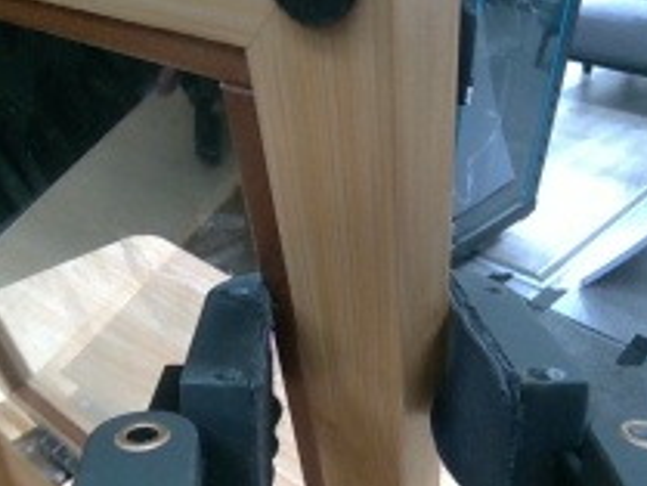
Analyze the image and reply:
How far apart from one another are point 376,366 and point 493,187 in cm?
198.1

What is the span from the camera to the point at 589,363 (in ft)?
5.134

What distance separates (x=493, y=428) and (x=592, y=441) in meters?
0.011

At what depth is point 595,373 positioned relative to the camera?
1536mm

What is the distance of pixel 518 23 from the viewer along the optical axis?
1789 millimetres

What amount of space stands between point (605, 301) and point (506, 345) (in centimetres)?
186.8

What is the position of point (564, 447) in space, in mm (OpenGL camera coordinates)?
(27, -23, -74)

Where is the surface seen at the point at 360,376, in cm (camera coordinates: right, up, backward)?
(0.5, -1.8, -9.1)

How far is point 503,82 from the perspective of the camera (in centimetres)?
184.5

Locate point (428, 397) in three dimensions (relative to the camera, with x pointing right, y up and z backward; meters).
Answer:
(0.015, -0.022, -0.095)

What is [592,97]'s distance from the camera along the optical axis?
331.1 cm

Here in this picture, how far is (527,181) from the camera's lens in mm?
2105

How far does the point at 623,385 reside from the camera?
1.501 meters

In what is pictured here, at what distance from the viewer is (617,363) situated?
156.7 centimetres

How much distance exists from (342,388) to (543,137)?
2.124m

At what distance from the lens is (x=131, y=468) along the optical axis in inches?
2.44
